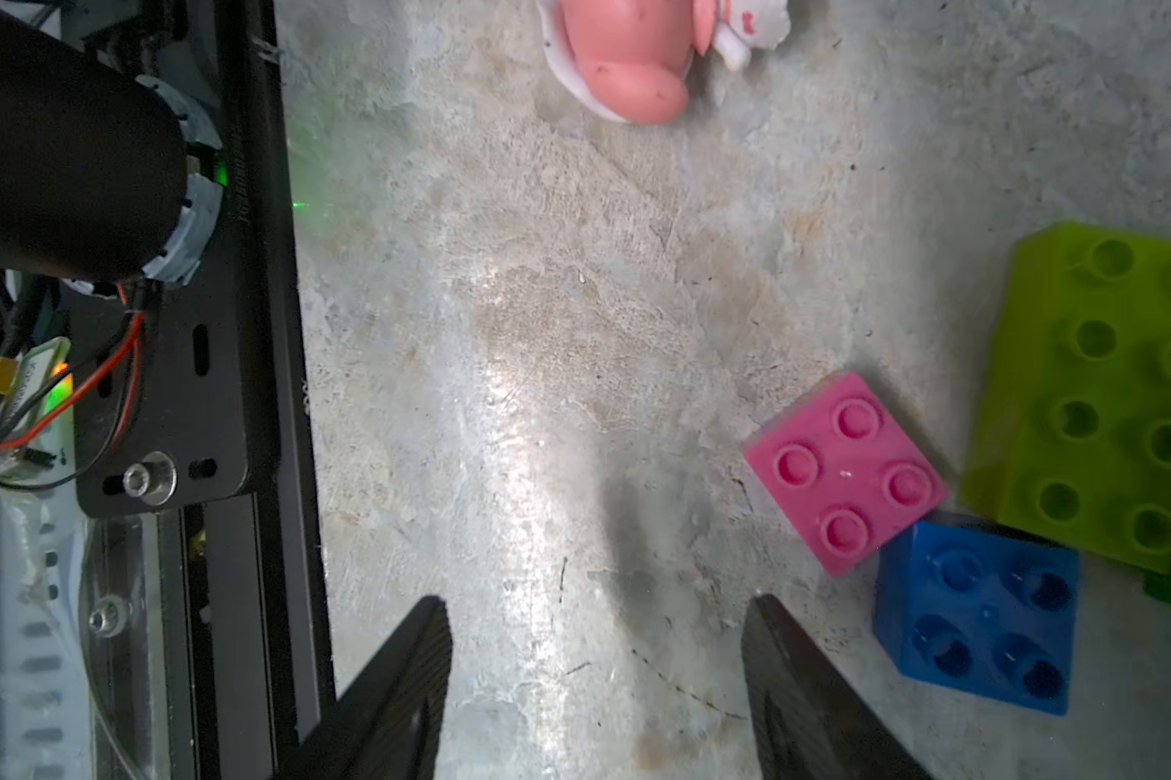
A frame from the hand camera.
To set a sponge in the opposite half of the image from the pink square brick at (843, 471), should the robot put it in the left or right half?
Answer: Left.
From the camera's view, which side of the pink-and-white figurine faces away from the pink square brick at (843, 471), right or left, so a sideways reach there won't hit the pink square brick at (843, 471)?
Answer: Left.
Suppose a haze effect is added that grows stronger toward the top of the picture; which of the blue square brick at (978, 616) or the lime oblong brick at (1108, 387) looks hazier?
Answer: The lime oblong brick.
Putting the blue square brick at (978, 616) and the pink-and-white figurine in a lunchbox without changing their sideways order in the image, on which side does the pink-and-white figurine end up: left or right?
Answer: Left.
